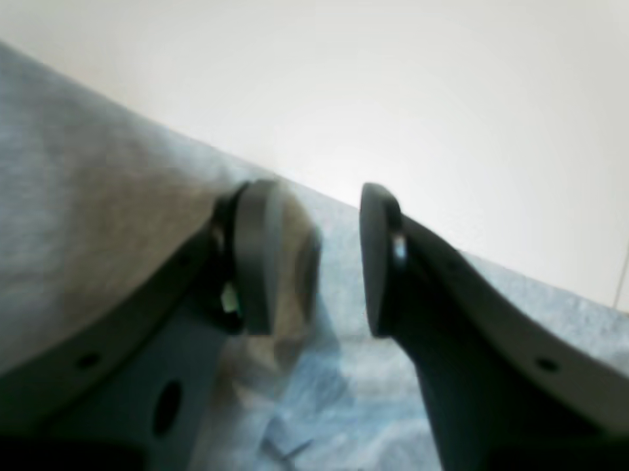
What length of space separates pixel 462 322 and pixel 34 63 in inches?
8.93

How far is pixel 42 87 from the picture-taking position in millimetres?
179

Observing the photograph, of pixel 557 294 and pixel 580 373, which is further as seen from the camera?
pixel 557 294

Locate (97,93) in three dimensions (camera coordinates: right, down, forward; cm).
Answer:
(-10.9, -7.2, 18.1)

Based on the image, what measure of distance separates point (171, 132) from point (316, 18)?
98 millimetres

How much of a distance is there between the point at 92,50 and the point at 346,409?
0.22 m

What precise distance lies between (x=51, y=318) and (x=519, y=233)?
0.25 metres

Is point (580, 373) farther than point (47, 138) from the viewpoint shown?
No

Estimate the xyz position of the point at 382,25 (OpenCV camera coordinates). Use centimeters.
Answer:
(3.7, -11.4, 19.4)

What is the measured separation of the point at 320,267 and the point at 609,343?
0.17 meters

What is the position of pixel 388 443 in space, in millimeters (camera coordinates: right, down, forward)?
(39, 108, 185)

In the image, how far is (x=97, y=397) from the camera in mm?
51

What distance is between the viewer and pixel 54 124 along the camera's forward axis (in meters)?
0.18

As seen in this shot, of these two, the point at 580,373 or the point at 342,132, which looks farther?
the point at 342,132

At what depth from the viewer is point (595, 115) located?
20.3 cm

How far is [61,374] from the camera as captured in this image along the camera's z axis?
0.174ft

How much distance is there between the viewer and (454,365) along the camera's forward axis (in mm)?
71

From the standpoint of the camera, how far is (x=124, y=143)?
180mm

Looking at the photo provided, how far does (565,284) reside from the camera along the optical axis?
197 millimetres

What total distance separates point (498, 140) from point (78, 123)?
22.0cm

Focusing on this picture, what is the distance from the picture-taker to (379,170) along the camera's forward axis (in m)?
0.19
